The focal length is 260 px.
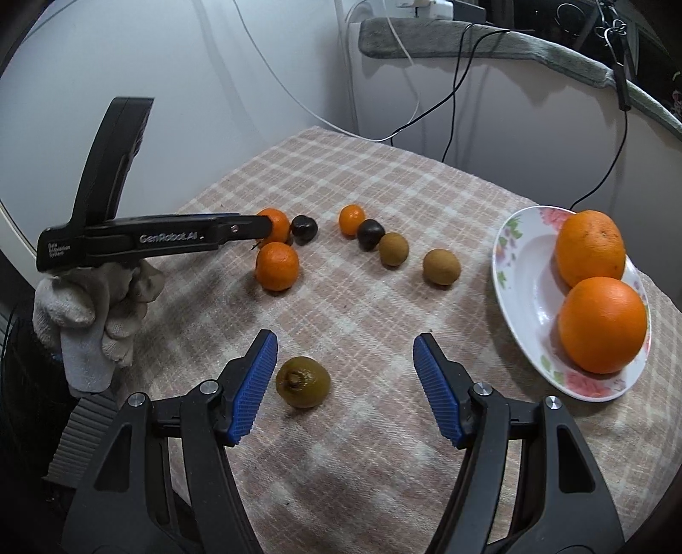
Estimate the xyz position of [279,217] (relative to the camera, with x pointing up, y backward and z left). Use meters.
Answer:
(0.046, -0.228, 0.057)

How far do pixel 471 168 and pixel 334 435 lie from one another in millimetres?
466

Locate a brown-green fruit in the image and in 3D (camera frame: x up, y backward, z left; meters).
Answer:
(302,382), at (-0.062, -0.133, 0.022)

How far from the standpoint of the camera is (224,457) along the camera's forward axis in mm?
49

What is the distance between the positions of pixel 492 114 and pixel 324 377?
43.2 centimetres

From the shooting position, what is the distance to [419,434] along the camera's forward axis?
12.9 centimetres

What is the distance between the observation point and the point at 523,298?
162 millimetres

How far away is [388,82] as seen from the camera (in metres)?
0.395

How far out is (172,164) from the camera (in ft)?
0.935

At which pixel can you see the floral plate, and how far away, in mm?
(517,293), 159 mm

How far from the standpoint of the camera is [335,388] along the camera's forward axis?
0.155 metres

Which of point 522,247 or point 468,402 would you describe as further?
point 522,247

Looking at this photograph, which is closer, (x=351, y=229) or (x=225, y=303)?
(x=225, y=303)

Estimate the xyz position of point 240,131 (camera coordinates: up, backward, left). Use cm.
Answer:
(21.2, -34.2, 15.7)

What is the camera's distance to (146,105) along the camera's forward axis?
0.321ft

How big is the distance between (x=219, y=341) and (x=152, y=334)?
8.1cm

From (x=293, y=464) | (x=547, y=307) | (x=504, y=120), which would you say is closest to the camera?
(x=293, y=464)

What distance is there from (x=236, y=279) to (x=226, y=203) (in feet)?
0.451

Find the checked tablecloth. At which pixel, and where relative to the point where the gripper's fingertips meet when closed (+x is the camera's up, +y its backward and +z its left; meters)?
(383, 447), offset (-0.068, 0.002, -0.023)

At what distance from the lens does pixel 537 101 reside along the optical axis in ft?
0.794
